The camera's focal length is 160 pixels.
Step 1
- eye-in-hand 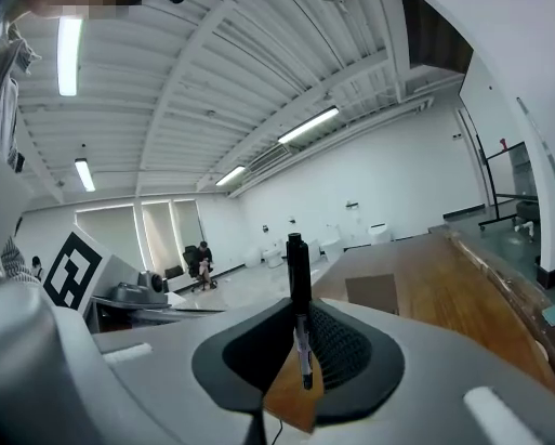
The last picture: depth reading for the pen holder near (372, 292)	0.22 m
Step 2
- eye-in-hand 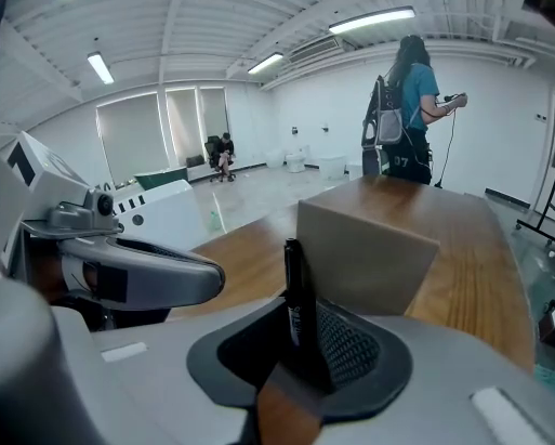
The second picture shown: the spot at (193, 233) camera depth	1.61 m
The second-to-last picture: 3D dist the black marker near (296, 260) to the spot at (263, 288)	3.03 m
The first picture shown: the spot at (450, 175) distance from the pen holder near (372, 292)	3.35 m
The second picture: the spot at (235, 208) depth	2.47 m
